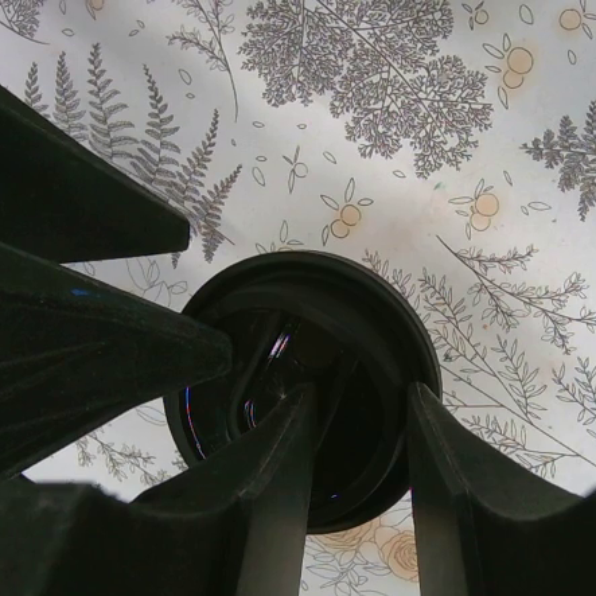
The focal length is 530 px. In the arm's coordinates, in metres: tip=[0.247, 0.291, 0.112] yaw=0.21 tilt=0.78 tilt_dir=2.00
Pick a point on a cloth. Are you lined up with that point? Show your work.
Cloth: at (564, 174)
Going straight down, the gripper lands at: (361, 396)
Offset right in the image ≈ 0.065 m
Offset up in the image ≈ 0.076 m
Image right, in the arm's axes = (cos(yaw), sin(yaw)) = (cos(0.21), sin(0.21)) = (0.978, 0.208)
Image up, in the arm's axes = (-sin(yaw), cos(yaw)) = (-0.208, 0.978)
Move = offset right × image right + offset up × image up = 0.065 × (0.978, 0.208) + 0.076 × (-0.208, 0.978) = (0.048, 0.088) m
Target = tip + move = (0.247, 0.291) + (0.048, 0.088) = (0.295, 0.379) m
Length of the move = √(0.048² + 0.088²) = 0.100 m
Lined up (within 0.02 m)? 0.100 ≥ 0.02, so no
